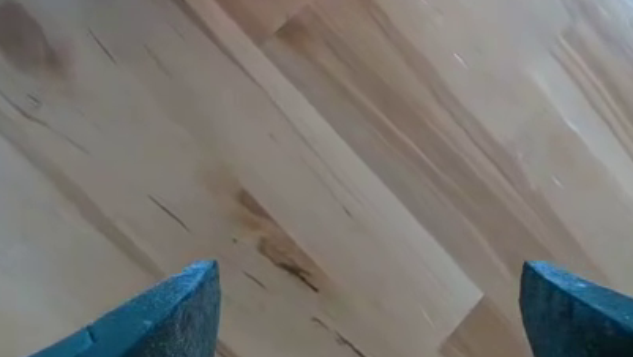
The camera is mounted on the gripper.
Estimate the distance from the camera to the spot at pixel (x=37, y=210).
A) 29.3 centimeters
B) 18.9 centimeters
B) 18.9 centimeters
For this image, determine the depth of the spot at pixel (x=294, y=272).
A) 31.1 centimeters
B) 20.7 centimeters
B) 20.7 centimeters
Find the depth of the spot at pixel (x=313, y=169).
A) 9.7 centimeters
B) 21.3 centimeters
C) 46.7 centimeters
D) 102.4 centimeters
B) 21.3 centimeters
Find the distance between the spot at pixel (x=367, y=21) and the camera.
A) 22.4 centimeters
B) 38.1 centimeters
A) 22.4 centimeters
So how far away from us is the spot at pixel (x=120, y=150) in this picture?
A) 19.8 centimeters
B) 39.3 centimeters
A) 19.8 centimeters
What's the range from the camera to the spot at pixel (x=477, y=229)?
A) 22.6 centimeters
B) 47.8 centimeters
A) 22.6 centimeters
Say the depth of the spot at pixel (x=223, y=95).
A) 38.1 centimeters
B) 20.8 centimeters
B) 20.8 centimeters
